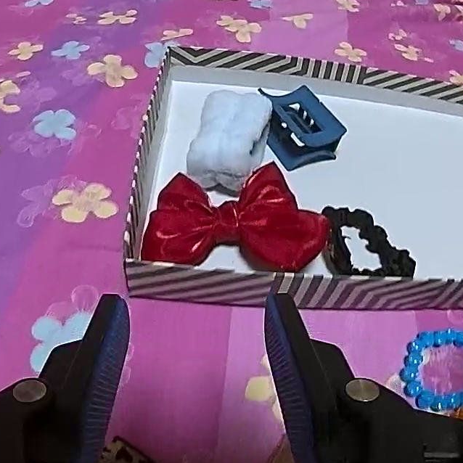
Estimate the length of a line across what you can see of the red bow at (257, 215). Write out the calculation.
Real size ≈ 10.4 cm
Edges: (156, 208), (327, 220)
Size in the image = √((327 - 156)² + (220 - 208)²) = 171 px
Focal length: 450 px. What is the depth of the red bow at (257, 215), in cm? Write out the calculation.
Depth = focal length × real size / size in the image = 450 × 10.4 / 171 = 27.4 cm
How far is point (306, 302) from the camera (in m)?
0.240
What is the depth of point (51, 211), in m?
0.290
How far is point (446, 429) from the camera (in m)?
0.065
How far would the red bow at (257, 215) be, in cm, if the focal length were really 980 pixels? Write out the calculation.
Depth = focal length × real size / size in the image = 980 × 10.4 / 171 = 59.6 cm
